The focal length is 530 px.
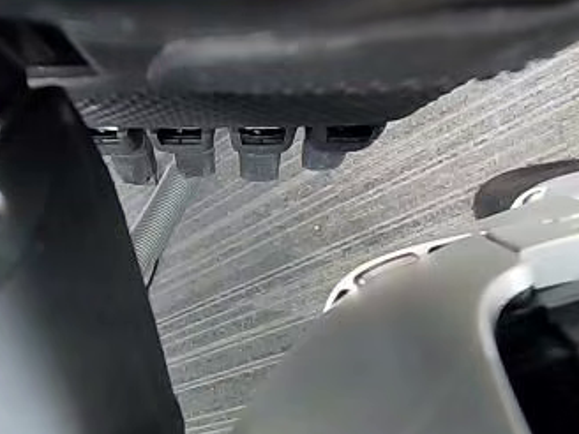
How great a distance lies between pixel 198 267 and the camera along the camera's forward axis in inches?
31.81

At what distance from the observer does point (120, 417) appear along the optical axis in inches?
2.31

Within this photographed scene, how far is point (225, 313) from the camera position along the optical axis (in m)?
0.791

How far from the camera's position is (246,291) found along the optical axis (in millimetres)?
768

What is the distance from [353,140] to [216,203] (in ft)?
2.230

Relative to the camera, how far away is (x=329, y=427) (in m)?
0.070

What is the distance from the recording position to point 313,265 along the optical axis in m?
0.710

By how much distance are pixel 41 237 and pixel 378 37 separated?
0.040 metres

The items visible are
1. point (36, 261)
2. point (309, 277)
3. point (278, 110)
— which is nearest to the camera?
point (36, 261)

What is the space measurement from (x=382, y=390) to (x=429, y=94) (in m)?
0.045

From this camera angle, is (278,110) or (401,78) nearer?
(401,78)

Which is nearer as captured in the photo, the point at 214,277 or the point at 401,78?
the point at 401,78

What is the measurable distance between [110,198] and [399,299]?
0.174 ft

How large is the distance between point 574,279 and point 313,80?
92 millimetres

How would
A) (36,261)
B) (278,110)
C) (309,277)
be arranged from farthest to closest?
(309,277) → (278,110) → (36,261)

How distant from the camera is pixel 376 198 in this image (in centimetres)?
66.0

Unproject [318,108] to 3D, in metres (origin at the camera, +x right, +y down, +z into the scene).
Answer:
(0.004, -0.017, 0.090)

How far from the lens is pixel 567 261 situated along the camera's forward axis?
0.435 feet

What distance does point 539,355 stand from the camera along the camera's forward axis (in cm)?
9.6

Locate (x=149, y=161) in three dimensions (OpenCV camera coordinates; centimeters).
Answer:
(-3.3, -1.3, 12.5)

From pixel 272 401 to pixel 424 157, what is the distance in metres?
0.580

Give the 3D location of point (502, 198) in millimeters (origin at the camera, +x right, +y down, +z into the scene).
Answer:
(215, -16, 585)
